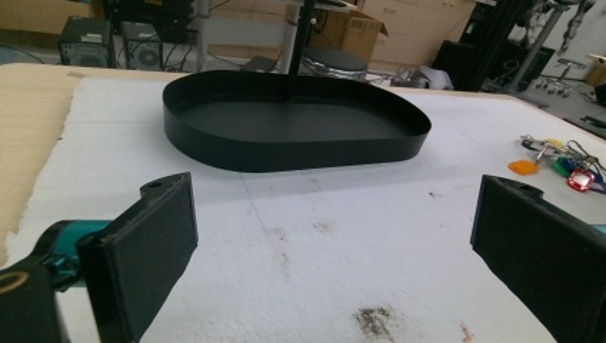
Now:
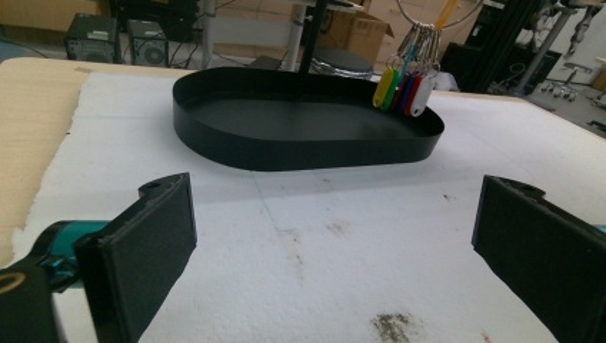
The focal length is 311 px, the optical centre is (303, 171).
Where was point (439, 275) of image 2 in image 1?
[421, 270]
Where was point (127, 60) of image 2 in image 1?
[122, 63]
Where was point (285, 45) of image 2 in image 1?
[279, 45]
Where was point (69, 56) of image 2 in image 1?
[62, 59]
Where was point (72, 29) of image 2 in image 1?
[65, 32]
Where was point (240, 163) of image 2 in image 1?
[229, 165]
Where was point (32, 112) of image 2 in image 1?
[24, 118]
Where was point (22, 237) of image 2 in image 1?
[15, 241]
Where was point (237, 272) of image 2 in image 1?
[225, 270]
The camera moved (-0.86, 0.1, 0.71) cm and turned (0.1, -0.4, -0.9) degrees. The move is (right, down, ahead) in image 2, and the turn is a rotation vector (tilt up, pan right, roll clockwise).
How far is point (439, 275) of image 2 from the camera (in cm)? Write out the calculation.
Same point in image 1: (421, 270)
Lens distortion: small
Without the rotation = (421, 270) rotated by (-0.1, 0.4, 0.9) degrees = (422, 273)
Parallax in x = 422 - 439 = -17 px
Pixels from centre = 422 - 303 = 119 px
Depth = (focal length * move right - pixels from centre * move ahead) / parallax = (311 * (-0.86) - 119 * 0.71) / (-17) = (-267.46 - 84.49) / (-17) = -351.95 / (-17) = 20.7 cm
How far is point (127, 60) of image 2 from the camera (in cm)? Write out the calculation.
Same point in image 1: (122, 63)
Lens distortion: small
Without the rotation = (122, 63) rotated by (-0.1, 0.4, 0.9) degrees = (127, 61)
Parallax in y = 61 - 60 = 1 px, too small to triangulate
Depth ~ 168.2 cm
